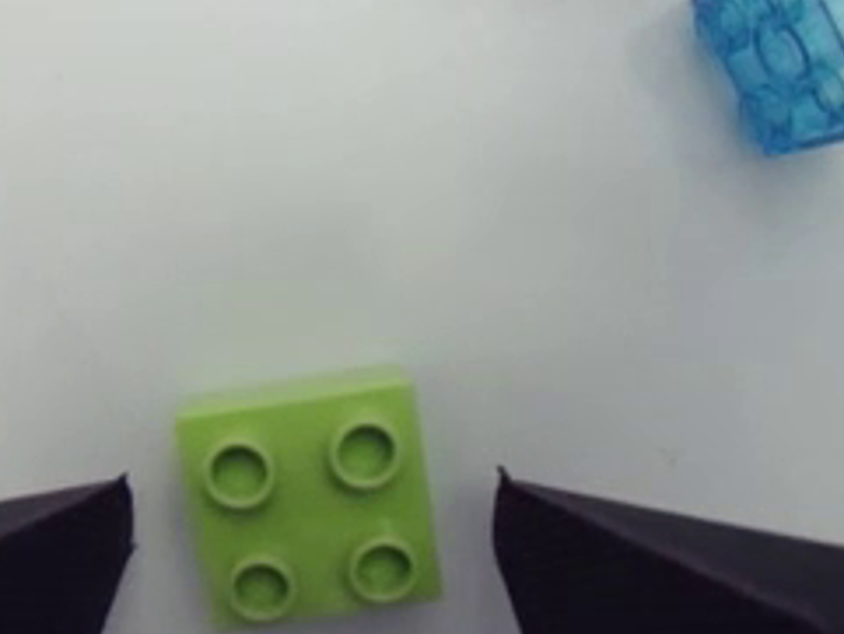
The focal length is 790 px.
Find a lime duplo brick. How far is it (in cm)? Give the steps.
Location: (313, 471)
Edge pixels: (185, 515), (425, 483)
Size in pixels = sqrt((425 - 185)**2 + (515 - 483)**2) = 242 px
True size ~ 3.2 cm
Depth = focal length * true size / size in pixels = 790 * 3.2 / 242 = 10.4 cm
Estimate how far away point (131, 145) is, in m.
0.119
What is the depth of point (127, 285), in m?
0.120
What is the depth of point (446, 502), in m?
0.122
